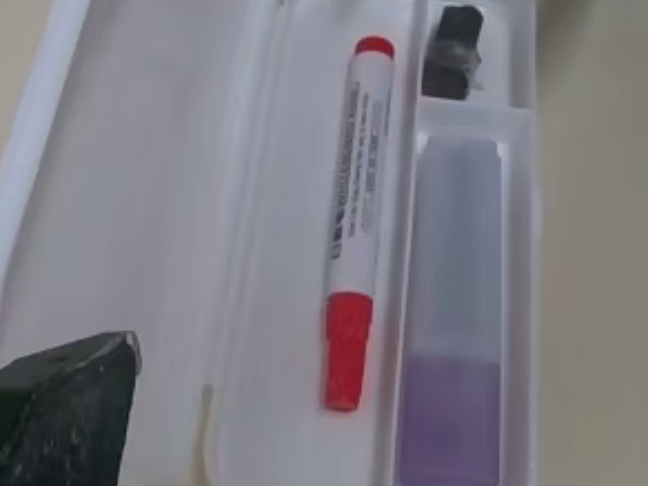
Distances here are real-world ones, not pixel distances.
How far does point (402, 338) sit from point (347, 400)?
2.5cm

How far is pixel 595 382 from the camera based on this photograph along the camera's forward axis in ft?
0.819

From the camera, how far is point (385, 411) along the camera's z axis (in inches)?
9.50

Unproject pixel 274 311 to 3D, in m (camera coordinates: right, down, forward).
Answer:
(-0.014, 0.020, 0.255)

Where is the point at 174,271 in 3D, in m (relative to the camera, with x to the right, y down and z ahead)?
(-0.039, 0.008, 0.229)

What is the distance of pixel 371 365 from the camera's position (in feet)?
0.812

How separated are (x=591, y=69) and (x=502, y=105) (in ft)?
0.127

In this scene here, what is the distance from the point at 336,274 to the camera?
0.835ft

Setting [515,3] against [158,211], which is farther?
[515,3]

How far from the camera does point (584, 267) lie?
0.268 meters

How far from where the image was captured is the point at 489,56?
0.302 metres

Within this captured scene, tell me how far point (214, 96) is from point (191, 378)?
8.3cm

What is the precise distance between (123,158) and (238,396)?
0.078 metres

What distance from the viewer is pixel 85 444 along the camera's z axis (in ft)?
0.284

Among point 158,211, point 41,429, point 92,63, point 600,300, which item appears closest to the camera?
point 41,429

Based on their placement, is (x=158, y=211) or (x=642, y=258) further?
(x=642, y=258)

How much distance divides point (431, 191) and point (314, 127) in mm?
44

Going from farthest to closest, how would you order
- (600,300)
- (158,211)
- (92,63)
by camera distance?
(600,300) > (158,211) > (92,63)

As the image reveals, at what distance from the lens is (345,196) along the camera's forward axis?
0.269 m

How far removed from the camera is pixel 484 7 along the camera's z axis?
0.314 meters

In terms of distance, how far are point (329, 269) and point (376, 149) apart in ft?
0.139

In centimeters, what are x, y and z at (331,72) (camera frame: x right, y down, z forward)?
(0.3, -5.7, 29.7)

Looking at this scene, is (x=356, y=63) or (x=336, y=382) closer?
(x=336, y=382)
